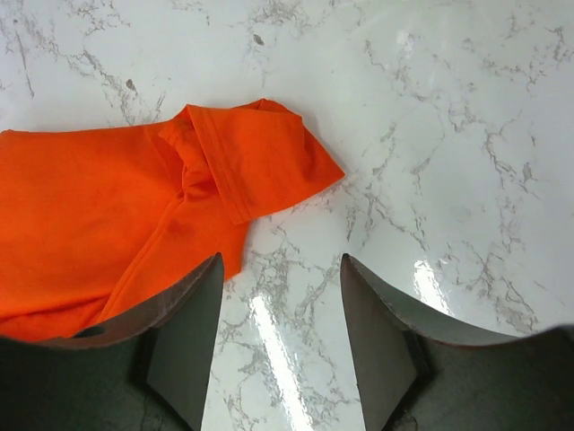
How far in the gripper's pointing direction does the orange cloth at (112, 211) lie beyond the fingertips? I need it in mm. Just the number.
106
sideways move needed to align with the orange cloth? I need it in mm.
left by 137
